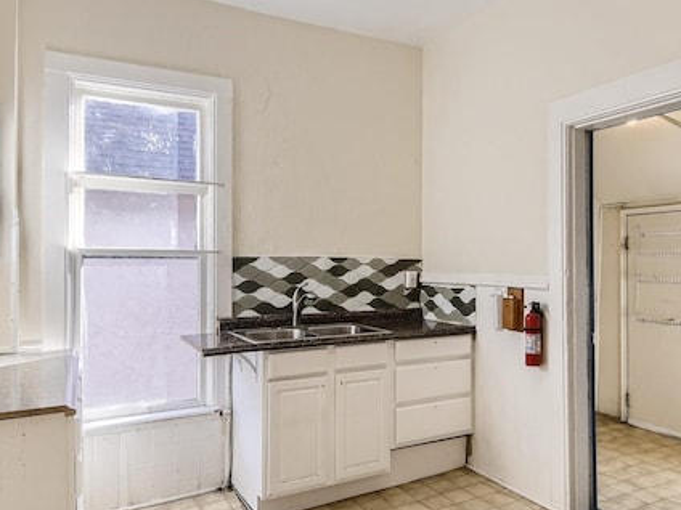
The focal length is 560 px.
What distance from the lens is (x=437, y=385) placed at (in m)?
3.33

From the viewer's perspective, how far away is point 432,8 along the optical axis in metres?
3.37

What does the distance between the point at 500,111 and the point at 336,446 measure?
2.11 metres

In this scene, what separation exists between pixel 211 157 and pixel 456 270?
5.44ft

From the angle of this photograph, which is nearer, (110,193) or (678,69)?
(678,69)

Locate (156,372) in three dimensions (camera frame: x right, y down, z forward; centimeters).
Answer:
(-102, 66, 330)

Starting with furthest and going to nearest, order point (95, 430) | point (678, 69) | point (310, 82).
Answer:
point (310, 82)
point (95, 430)
point (678, 69)

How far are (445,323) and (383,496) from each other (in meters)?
1.13

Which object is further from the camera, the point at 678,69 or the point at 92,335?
the point at 92,335

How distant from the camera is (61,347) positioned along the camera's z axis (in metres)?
3.07

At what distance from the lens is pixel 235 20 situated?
3451 millimetres

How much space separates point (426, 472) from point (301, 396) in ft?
3.41

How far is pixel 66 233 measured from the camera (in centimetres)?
307

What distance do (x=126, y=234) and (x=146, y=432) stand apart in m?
1.08

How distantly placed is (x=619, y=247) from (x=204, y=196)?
314cm

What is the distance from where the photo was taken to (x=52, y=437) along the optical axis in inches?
74.7

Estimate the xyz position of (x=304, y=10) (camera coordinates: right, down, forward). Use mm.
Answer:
(-206, -1475, 3447)

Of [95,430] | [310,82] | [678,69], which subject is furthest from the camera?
[310,82]

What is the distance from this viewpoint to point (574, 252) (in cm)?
277

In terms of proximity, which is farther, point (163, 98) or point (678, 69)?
point (163, 98)

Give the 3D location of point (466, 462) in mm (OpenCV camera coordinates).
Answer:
(805, 1319, 3511)

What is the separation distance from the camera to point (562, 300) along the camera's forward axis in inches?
109

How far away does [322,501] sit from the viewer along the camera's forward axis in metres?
3.06
